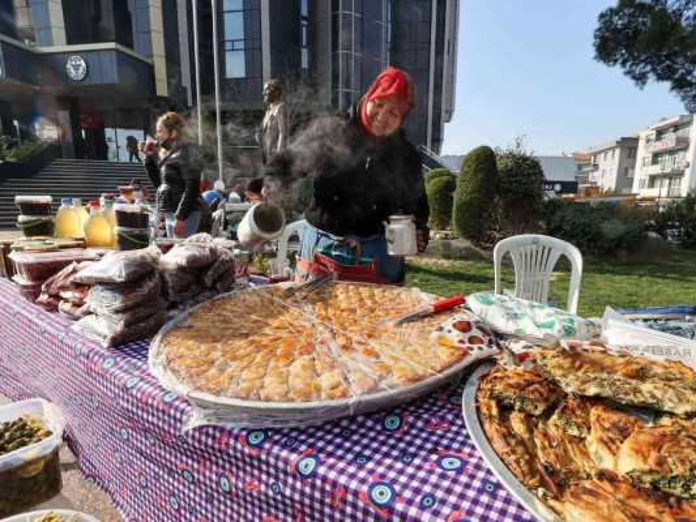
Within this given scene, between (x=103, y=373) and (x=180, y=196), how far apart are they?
319 centimetres

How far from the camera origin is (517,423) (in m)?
0.99

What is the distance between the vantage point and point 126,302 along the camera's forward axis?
5.33 ft

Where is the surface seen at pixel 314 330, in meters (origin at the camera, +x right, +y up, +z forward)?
(-0.13, -0.28, 1.59)

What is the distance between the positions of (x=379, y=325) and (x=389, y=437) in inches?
23.1

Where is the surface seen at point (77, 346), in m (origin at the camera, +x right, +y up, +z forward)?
(-1.10, -0.35, 1.71)

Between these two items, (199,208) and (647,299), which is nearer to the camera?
(199,208)

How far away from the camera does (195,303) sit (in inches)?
77.5

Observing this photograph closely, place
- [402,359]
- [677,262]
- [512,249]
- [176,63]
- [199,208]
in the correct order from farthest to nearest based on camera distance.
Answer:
[176,63] → [677,262] → [199,208] → [512,249] → [402,359]

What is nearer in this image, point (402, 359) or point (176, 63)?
point (402, 359)

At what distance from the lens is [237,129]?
21.4 m

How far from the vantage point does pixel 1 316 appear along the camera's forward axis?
244 cm

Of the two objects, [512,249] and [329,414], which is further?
[512,249]

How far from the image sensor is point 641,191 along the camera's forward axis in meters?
55.5

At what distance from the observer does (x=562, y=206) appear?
10899 mm

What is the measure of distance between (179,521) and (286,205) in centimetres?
189

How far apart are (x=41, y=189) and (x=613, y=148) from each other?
75878 millimetres

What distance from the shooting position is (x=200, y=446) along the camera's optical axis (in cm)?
120

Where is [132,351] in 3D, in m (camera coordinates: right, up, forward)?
(-0.84, -0.36, 1.63)

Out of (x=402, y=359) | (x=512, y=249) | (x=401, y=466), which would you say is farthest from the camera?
(x=512, y=249)

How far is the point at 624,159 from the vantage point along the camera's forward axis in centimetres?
6193

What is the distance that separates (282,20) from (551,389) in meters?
27.1

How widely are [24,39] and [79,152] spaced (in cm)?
727
